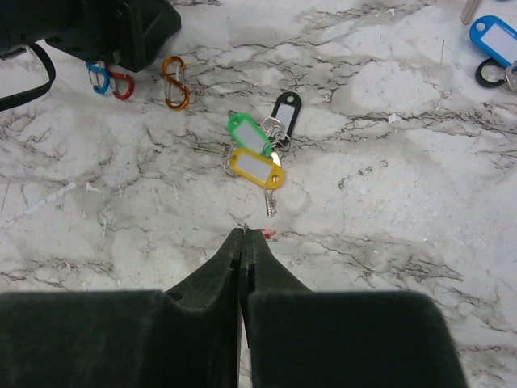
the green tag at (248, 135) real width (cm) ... 2.2
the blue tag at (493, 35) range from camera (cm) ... 23.0
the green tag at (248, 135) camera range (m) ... 0.268
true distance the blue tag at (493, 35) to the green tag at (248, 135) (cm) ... 19.6
